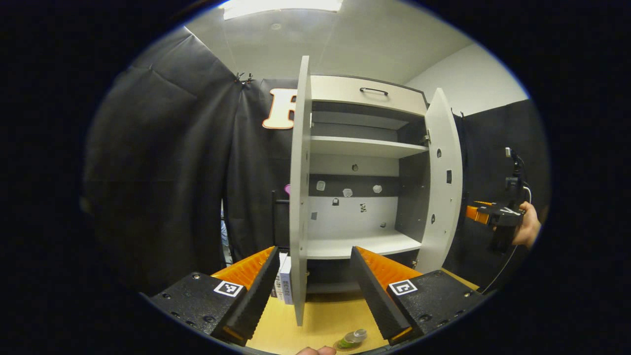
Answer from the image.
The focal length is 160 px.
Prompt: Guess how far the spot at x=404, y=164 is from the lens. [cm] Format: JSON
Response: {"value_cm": 68.0}

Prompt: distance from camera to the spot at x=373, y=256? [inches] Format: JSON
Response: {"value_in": 4.6}

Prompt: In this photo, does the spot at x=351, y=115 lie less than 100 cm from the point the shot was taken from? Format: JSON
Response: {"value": true}

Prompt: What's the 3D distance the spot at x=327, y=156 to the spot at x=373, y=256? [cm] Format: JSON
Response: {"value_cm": 65.2}

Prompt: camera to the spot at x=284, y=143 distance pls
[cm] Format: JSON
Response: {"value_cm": 79.2}

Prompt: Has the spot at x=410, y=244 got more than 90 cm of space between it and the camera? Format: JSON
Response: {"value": false}

